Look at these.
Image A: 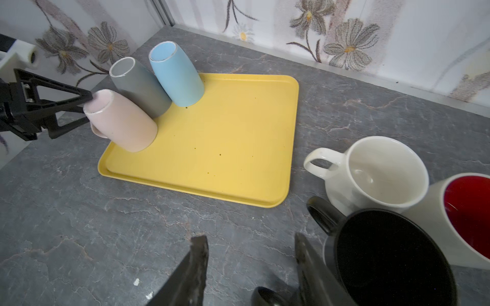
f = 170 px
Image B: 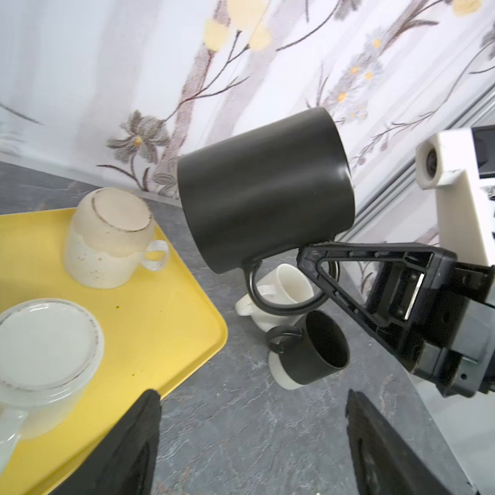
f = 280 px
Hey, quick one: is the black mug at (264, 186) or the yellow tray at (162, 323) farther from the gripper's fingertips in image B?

the yellow tray

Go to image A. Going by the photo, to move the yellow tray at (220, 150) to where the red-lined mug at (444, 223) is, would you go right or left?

right

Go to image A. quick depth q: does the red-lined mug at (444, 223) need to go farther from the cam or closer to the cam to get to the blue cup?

farther

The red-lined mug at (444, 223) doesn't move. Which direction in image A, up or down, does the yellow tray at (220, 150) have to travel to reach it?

down

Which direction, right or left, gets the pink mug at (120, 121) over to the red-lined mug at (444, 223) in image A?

right

